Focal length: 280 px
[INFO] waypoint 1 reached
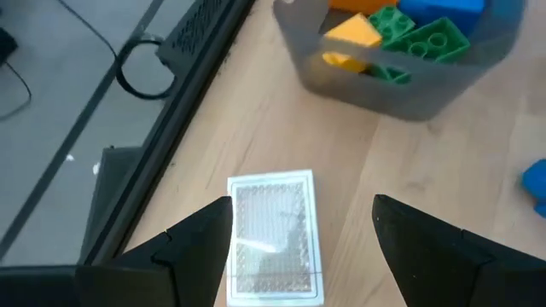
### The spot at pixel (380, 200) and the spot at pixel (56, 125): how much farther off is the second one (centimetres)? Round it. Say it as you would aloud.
One hundred thirty-one centimetres

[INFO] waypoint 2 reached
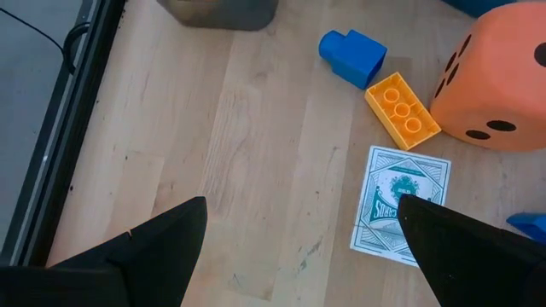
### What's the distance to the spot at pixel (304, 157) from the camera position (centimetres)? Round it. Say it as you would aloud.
Twenty-seven centimetres

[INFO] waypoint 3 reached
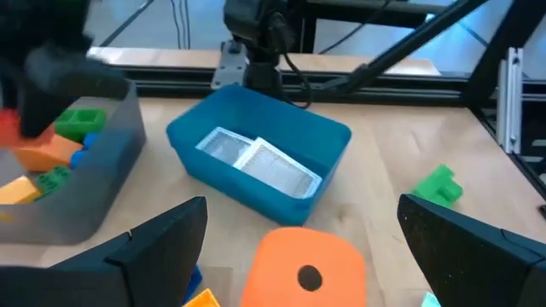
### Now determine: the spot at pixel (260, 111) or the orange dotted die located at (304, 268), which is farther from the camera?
The spot at pixel (260, 111)

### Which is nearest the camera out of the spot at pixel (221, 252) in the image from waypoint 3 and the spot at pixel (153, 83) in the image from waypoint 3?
The spot at pixel (221, 252) in the image from waypoint 3

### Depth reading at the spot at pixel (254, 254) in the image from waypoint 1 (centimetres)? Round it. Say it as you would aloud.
Nineteen centimetres

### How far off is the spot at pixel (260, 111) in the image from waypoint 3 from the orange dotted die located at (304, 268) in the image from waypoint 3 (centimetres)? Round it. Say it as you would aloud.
Twenty-three centimetres

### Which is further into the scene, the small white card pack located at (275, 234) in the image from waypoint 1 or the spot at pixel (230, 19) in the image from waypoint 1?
The spot at pixel (230, 19) in the image from waypoint 1

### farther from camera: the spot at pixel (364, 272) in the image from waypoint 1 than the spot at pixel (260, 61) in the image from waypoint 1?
Nope

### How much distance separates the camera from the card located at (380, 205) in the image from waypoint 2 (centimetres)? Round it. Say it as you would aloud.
Twenty-three centimetres

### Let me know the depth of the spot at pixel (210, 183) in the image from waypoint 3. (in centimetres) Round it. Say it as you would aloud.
Thirty-three centimetres

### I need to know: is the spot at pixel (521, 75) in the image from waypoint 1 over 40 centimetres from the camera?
Nope

